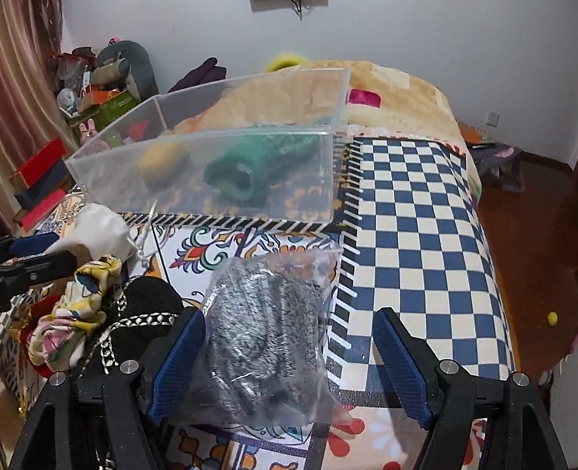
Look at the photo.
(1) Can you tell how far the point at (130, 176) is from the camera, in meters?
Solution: Approximately 0.192 meters.
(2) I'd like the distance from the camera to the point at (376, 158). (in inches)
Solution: 9.4 inches from the camera.
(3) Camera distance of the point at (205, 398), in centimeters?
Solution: About 9.5 centimeters from the camera.
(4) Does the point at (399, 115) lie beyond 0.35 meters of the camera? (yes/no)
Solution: Yes.
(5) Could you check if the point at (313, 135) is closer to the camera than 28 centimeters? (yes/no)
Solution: Yes.
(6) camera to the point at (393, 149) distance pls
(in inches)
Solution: Roughly 9.7 inches from the viewpoint.
